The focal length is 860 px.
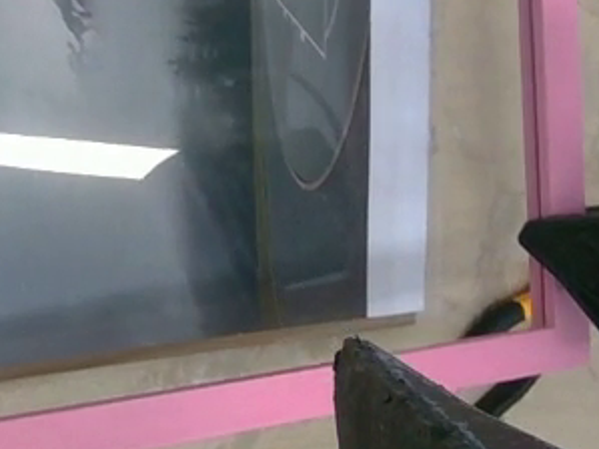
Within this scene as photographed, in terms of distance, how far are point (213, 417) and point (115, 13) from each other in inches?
6.69

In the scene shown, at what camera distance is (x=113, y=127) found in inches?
14.01

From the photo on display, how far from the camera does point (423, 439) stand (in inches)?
4.23

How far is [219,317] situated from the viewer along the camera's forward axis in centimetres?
39.8

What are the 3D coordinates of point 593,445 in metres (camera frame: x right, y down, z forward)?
(0.179, 0.138, 0.580)

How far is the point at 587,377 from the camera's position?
57.0cm

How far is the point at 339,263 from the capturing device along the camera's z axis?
437mm

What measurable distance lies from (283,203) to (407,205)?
79 millimetres

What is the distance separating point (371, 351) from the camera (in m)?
0.137

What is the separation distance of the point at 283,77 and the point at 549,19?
11.6cm

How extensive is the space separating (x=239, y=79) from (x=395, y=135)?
0.097 metres

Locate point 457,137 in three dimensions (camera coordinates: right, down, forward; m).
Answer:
(0.081, -0.047, 0.482)

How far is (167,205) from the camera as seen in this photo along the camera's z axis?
1.234 feet

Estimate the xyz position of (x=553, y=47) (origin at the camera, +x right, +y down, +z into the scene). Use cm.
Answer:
(10.6, -7.7, 39.4)

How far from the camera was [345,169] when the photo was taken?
1.419 feet

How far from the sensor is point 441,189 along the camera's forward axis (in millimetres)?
480

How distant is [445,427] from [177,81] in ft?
0.954

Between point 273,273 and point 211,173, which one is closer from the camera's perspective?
point 211,173

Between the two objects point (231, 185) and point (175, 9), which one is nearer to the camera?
point (175, 9)

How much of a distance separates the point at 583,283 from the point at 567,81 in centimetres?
8.7
